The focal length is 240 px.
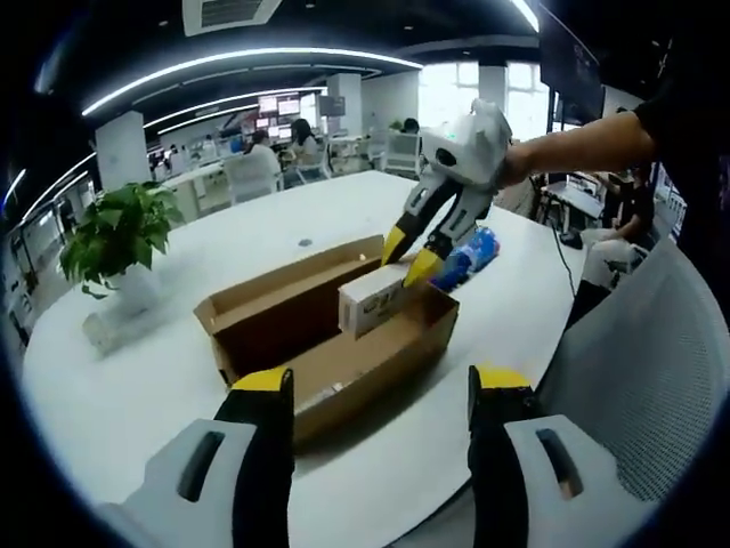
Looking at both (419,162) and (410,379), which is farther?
(419,162)

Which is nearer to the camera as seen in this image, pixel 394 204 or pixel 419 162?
pixel 394 204

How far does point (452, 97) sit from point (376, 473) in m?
6.047

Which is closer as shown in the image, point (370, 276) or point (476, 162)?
point (476, 162)

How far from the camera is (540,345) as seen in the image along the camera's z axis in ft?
1.062

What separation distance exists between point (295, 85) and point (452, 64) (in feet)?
13.928

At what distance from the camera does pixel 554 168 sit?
22.9cm

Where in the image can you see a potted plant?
[114, 234]

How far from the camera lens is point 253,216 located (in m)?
0.823

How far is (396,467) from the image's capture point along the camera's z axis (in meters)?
0.200

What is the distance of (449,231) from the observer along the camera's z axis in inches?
9.18

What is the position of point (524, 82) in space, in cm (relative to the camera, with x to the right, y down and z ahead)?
(298.2, -365.3, 307.4)

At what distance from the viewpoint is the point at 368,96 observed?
563.8cm

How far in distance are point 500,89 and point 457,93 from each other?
1039mm

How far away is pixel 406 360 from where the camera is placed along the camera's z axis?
259 millimetres

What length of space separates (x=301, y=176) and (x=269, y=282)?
7.952 feet

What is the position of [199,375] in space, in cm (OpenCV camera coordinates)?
(-28.1, 17.5, 28.1)

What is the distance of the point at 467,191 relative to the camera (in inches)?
9.01
